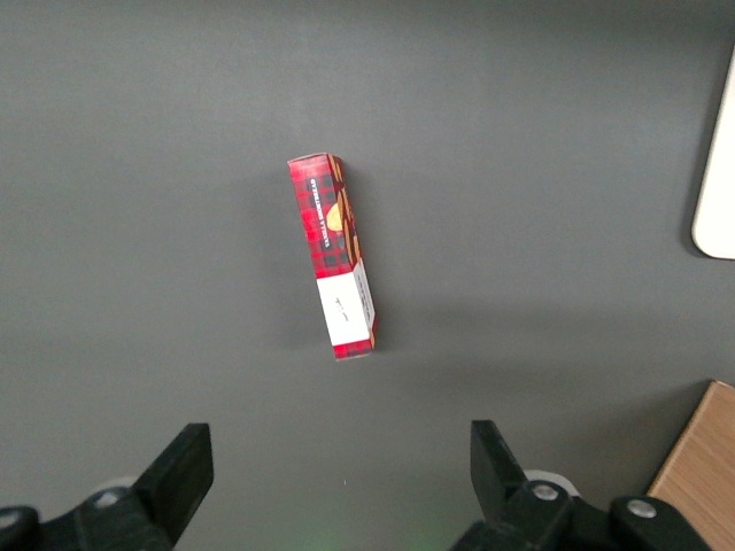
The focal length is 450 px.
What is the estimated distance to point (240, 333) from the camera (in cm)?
58.4

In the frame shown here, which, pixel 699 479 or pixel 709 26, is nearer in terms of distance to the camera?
pixel 709 26

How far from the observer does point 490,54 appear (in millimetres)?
502

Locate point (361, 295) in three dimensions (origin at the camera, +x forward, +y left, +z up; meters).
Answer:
(0.479, 0.010, -0.015)

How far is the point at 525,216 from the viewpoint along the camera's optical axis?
536mm

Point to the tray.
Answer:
(718, 184)

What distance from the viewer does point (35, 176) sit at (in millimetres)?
552

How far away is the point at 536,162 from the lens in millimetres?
523

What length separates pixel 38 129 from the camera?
1.772 feet

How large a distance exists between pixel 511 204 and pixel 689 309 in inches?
10.25

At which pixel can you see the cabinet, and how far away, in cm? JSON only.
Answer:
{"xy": [701, 471], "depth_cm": 53.9}

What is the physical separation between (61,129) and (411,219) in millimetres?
441

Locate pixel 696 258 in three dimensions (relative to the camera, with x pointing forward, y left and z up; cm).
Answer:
(53.6, -39.5, 2.8)

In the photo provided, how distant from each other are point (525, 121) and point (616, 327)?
0.920 feet

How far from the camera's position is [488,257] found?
549 mm

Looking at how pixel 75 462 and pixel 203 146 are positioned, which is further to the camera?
pixel 75 462

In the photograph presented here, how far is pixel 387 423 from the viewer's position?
600 millimetres

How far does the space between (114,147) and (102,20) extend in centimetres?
14.1

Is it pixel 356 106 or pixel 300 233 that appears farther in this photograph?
pixel 300 233
